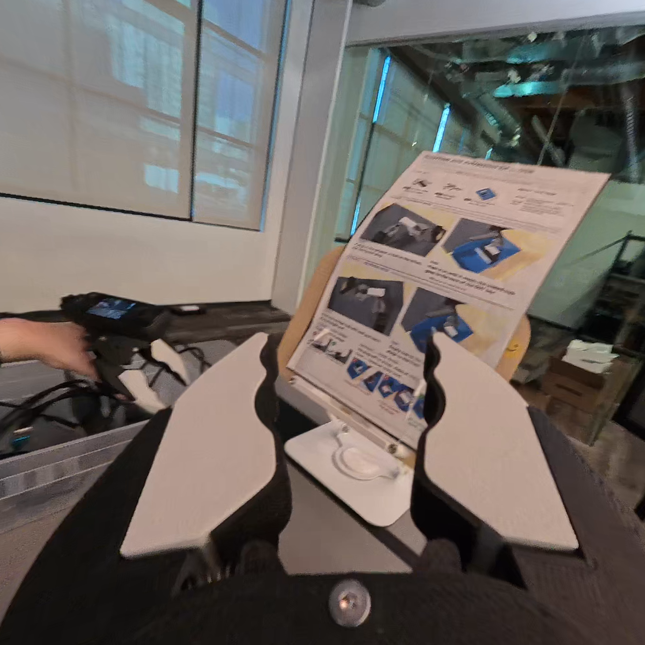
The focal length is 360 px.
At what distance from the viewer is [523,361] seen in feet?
12.663

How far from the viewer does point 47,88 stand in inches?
94.72

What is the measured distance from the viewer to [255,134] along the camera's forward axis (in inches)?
133.60

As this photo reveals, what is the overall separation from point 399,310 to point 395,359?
6.9 cm

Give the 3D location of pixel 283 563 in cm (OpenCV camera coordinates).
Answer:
(-4.4, 28.5, 40.0)

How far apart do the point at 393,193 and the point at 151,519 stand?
587mm

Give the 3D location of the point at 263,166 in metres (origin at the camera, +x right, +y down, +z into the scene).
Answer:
(-0.518, -1.425, 3.538)

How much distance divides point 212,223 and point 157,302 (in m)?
0.842

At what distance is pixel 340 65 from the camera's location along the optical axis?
10.389ft

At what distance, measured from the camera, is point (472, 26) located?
2.515 metres

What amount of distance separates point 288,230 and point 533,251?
3471 millimetres

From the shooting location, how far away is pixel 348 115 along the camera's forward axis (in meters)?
3.511

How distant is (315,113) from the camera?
3.372 m

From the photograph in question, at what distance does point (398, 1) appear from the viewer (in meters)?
2.877

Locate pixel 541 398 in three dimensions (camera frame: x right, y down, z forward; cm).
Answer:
(191.8, 66.6, 288.2)

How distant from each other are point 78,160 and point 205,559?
3.150m

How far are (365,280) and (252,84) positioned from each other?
3.364 metres

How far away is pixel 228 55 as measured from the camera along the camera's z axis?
9.977 feet
